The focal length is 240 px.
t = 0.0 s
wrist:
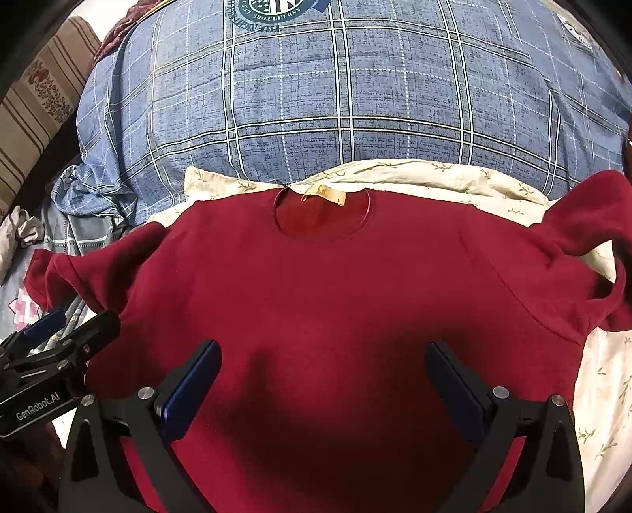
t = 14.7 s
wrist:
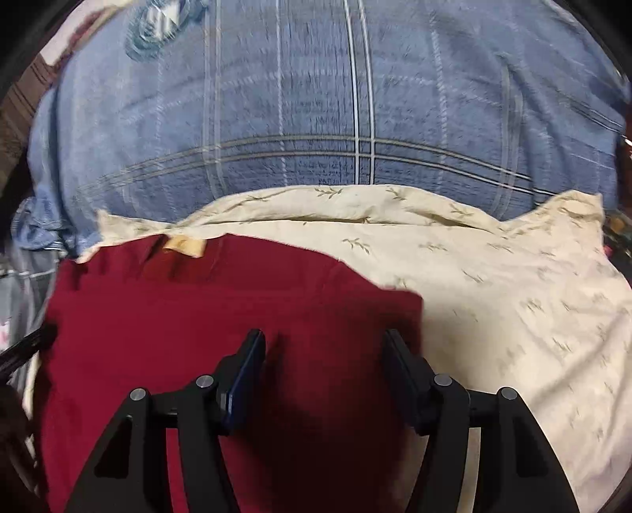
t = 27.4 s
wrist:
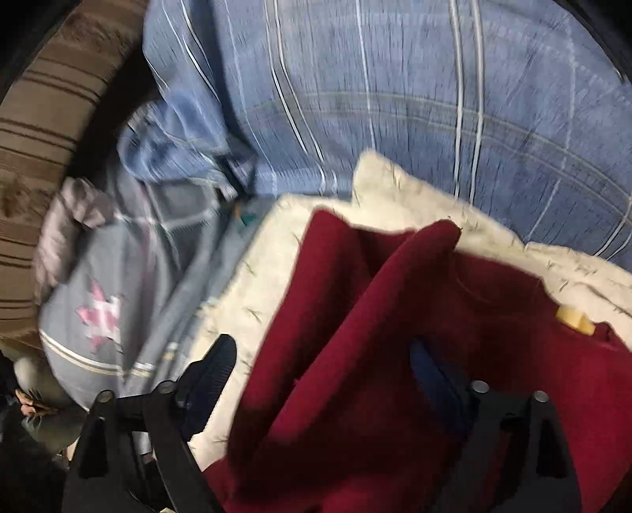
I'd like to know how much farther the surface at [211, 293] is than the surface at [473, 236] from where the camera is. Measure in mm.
82
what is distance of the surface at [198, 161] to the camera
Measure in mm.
257
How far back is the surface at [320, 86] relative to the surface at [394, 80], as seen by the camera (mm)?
29
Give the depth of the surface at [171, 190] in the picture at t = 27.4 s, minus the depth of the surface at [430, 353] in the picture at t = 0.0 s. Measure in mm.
163
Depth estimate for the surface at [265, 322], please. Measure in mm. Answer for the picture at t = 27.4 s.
189
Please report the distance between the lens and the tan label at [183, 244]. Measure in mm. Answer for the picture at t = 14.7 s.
211
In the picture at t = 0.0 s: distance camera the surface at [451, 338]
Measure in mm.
121
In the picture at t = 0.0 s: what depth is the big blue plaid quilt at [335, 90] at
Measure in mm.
235
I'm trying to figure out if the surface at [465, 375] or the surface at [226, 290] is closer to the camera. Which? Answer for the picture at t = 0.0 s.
surface at [465, 375]
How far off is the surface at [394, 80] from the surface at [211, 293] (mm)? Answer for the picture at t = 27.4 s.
257
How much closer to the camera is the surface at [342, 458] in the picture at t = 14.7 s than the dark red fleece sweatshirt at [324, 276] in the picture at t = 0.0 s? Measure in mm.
89
